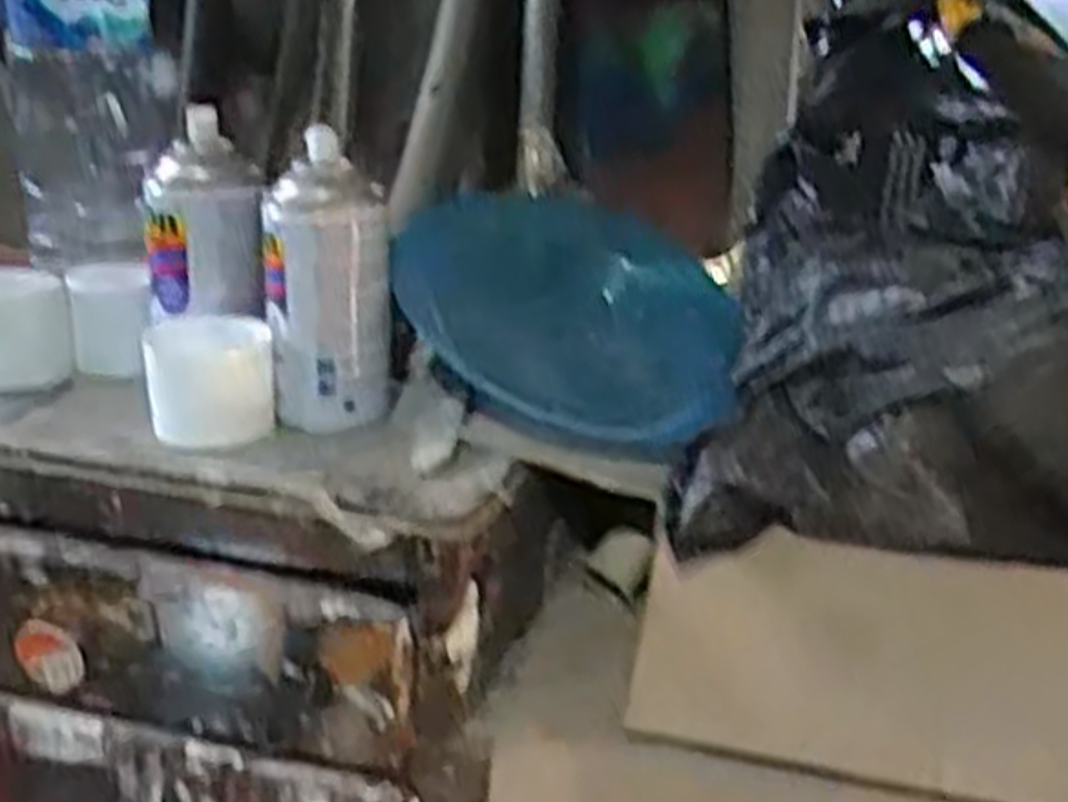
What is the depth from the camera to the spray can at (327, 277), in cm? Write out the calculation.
Edges: (321, 122), (330, 434)
True size across the line of sight: about 16.6 cm
Apparent size = sqrt((330 - 321)^2 + (434 - 122)^2) = 312 px
Focal length: about 1280 px
Depth = focal length * true size / apparent size = 1280 * 16.6 / 312 = 68.1 cm
